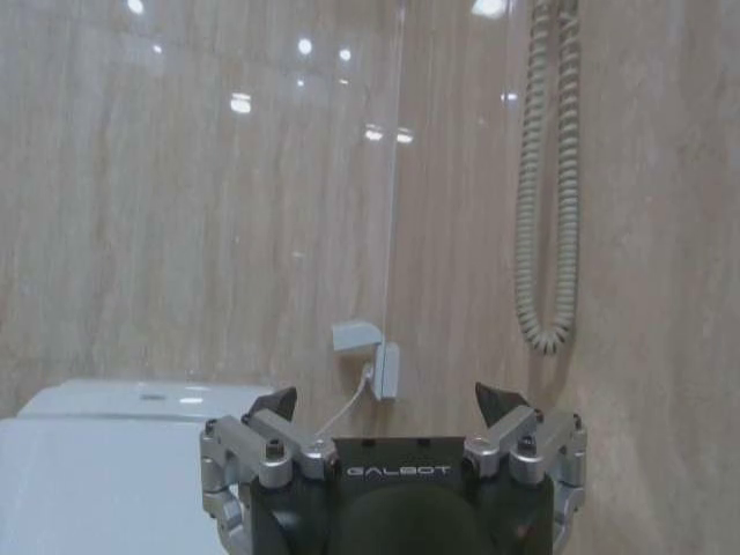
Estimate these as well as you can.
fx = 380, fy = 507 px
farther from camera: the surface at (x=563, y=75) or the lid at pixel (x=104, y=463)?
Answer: The lid at pixel (x=104, y=463) is farther.
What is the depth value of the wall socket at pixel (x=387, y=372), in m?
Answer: It's roughly 0.87 m from the lens.
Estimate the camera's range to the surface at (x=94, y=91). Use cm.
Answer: 82 cm.
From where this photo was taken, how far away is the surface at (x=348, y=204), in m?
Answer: Roughly 0.92 m from the viewpoint.
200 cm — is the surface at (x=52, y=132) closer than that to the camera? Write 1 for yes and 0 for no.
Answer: 1
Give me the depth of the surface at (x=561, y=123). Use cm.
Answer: 33 cm from the camera.
